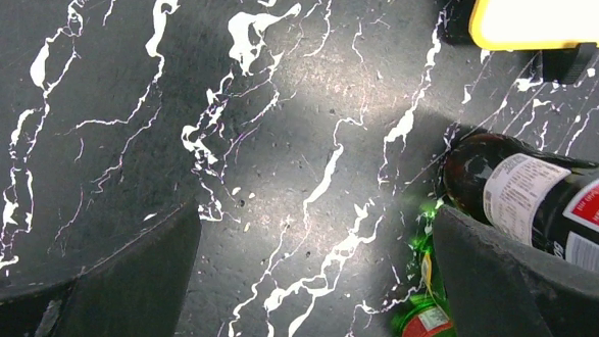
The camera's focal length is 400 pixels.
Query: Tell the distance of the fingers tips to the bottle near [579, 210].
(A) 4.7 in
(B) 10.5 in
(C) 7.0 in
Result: A
